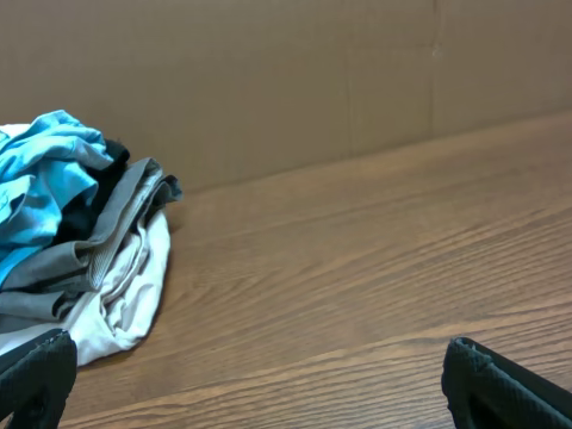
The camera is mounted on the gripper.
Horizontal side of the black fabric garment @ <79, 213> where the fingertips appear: right
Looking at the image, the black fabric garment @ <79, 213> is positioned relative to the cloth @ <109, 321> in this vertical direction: up.
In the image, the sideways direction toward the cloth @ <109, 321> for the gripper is left.
